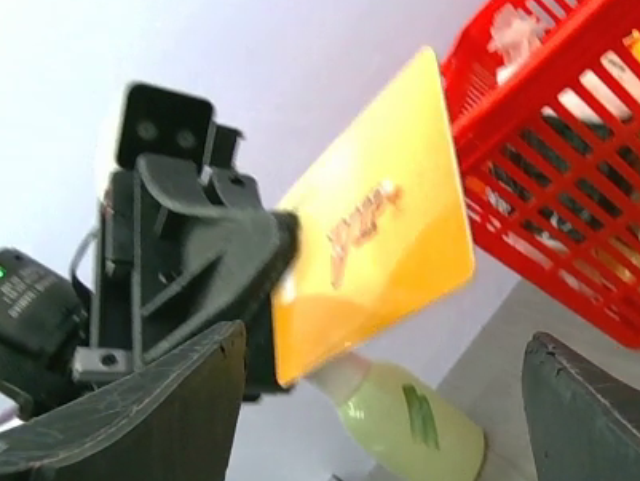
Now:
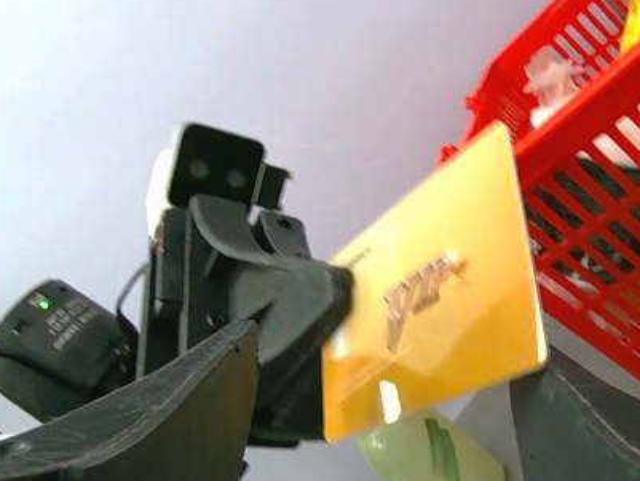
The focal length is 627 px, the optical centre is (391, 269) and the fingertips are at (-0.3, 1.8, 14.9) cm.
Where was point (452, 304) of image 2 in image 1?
[389, 234]
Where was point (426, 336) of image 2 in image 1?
[367, 269]
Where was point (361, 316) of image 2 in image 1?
[307, 257]
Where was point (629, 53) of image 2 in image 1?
[589, 4]
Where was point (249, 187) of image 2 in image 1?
[200, 147]
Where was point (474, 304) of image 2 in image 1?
[410, 231]
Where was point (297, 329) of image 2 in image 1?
[246, 277]
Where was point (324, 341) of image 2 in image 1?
[273, 286]
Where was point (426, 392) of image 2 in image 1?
[370, 324]
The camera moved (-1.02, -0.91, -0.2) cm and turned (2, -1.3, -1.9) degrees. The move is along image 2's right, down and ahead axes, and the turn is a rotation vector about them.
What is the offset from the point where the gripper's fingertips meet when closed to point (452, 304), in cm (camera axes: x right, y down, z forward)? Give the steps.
Same point in image 1: (389, 234)
Lens distortion: small
With the camera's turn undone = (389, 234) rotated by (-2, 1.3, 1.9) degrees = (404, 256)
Disparity in x = 404 − 452 = -48 px
Pixels from centre = 404 − 391 = 13 px
Depth = (focal length × move right − pixels from centre × move ahead) / disparity = (627 × (-1.02) − 13 × (-0.2)) / (-48) = (-639.54 − (-2.6)) / (-48) = -636.94 / (-48) = 13.3 cm
Right of the camera = (x − centre x) × depth / focal length = (452 − 391) × 13.3 / 627 = 1.3 cm
Down from the camera = (y − centre y) × depth / focal length = (304 − 269) × 13.3 / 627 = 0.7 cm
Offset = (right, down, depth) − fingertips = (1.3, 0.7, 13.3) − (-0.3, 1.8, 14.9) = (1.6, -1.1, -1.6) cm
Is that point where the fingertips would close? no
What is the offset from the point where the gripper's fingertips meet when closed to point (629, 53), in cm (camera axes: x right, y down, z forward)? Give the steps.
Same point in image 1: (589, 4)
Lens distortion: small
With the camera's turn undone = (589, 4) rotated by (-2, 1.3, 1.9) degrees = (610, 34)
Disparity in x = 610 − 629 = -19 px
Pixels from centre = 610 − 391 = 219 px
Depth = (focal length × move right − pixels from centre × move ahead) / disparity = (627 × (-1.02) − 219 × (-0.2)) / (-19) = (-639.54 − (-43.8)) / (-19) = -595.74 / (-19) = 31.4 cm
Right of the camera = (x − centre x) × depth / focal length = (629 − 391) × 31.4 / 627 = 11.9 cm
Down from the camera = (y − centre y) × depth / focal length = (53 − 269) × 31.4 / 627 = -10.8 cm
Offset = (right, down, depth) − fingertips = (11.9, -10.8, 31.4) − (-0.3, 1.8, 14.9) = (12.2, -12.6, 16.5) cm
Is that point where the fingertips would close? no
